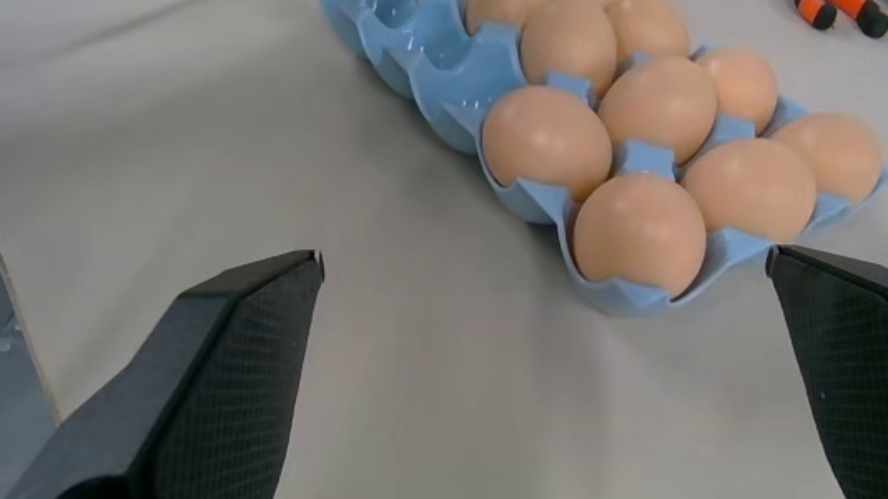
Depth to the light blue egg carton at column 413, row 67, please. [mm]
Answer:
Somewhere near 250mm.
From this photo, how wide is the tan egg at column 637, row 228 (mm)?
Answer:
Probably around 39mm.
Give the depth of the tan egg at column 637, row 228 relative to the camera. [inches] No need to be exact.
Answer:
Depth: 8in.
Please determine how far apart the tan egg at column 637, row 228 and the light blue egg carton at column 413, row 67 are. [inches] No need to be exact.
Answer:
The distance is about 4in.
